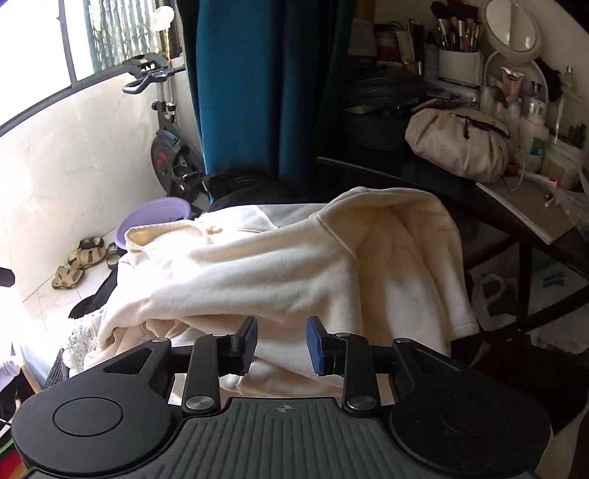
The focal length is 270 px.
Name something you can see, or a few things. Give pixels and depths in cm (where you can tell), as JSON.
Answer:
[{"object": "cluttered dressing table", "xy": [515, 191]}, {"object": "beige bag", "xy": [460, 147], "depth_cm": 36.2}, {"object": "teal curtain", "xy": [250, 92], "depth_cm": 40.5}]

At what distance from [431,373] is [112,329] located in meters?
0.34

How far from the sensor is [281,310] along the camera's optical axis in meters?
0.21

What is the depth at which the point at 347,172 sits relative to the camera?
1.590 feet

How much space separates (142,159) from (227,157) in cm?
141.8

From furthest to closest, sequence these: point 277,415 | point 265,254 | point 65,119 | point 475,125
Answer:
point 65,119 > point 475,125 > point 265,254 > point 277,415

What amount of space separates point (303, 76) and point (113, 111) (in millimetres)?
1521

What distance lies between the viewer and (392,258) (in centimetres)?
25.5

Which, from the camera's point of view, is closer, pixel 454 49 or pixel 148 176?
pixel 454 49

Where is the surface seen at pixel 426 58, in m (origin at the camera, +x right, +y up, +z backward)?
(0.382, 0.521, -0.510)

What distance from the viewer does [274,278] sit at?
0.22 meters

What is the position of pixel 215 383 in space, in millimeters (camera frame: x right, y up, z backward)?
(-17, -33, -65)

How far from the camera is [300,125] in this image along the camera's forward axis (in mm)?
457

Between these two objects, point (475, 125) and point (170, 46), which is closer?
point (475, 125)

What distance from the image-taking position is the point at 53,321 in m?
1.11

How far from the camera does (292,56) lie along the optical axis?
35.8 centimetres

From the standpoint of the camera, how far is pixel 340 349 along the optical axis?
90 mm

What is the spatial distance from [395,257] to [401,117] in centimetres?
37.6
